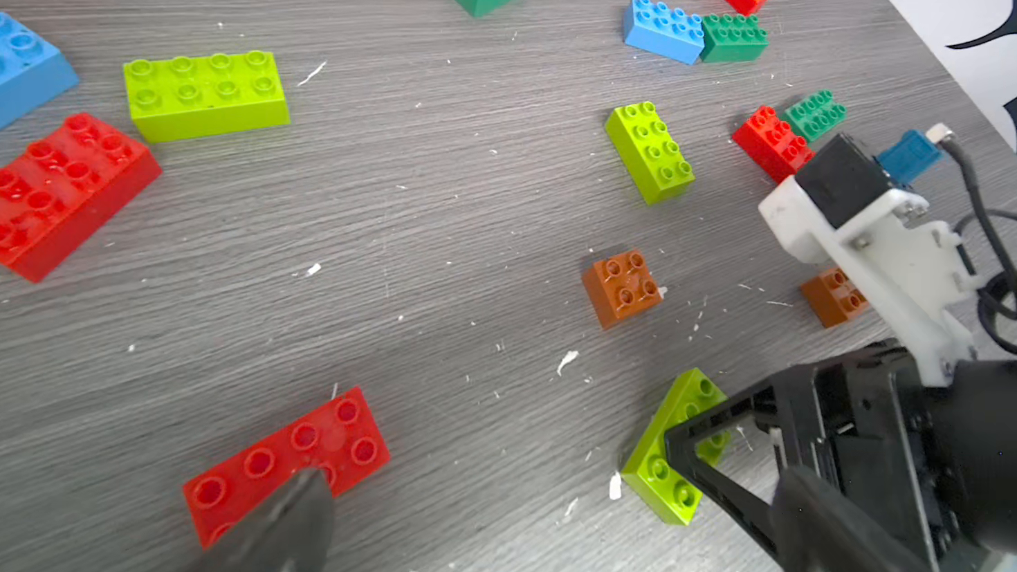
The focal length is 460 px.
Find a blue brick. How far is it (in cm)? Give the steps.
Pixel: (663, 30)
Edge pixels: (625, 16), (703, 42)
Size in pixels = √((703 - 625)² + (42 - 16)²) = 82 px
Physical size ≈ 6.9 cm
Depth = focal length · physical size / size in pixels = 460 · 6.9 / 82 = 38.7 cm
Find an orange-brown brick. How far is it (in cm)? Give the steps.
Pixel: (621, 287)
Edge pixels: (591, 300), (649, 272)
Size in pixels = √((649 - 591)² + (300 - 272)²) = 64 px
Physical size ≈ 3.7 cm
Depth = focal length · physical size / size in pixels = 460 · 3.7 / 64 = 26.6 cm
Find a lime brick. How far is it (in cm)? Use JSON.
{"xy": [220, 93], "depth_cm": 22.7}
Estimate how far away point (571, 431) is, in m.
0.232
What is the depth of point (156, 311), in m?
0.198
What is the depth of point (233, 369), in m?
0.198
